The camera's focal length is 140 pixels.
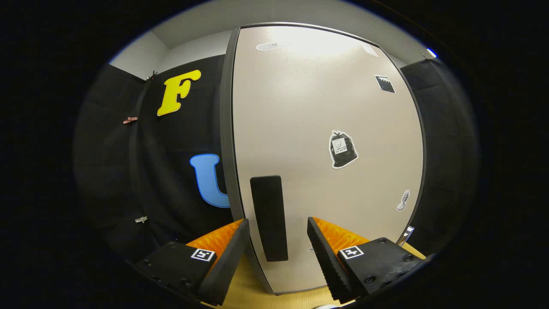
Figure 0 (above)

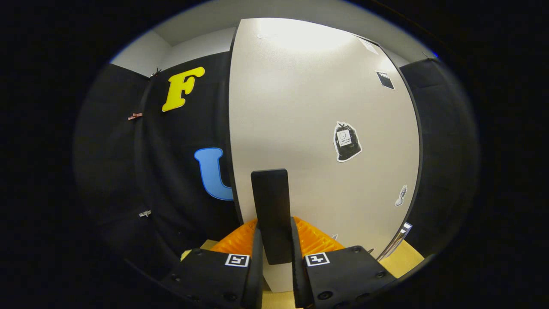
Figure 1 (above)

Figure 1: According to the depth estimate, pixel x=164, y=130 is 57 cm from the camera.
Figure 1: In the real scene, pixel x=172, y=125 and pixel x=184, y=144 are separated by 16 cm, point to point.
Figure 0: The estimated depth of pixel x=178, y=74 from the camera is 54 cm.
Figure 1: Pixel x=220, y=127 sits 61 cm from the camera.
